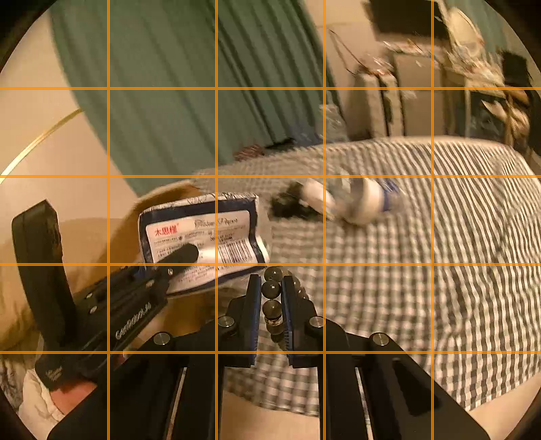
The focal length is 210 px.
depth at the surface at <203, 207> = 0.6 ft
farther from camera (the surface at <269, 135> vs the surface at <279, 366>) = the surface at <269, 135>
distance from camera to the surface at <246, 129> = 6.1 ft
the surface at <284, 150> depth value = 6.2 ft
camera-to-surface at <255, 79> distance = 5.4 ft
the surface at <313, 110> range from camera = 5.8 ft
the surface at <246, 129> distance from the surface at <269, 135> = 1.0 ft
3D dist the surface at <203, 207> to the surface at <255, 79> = 6.7 ft
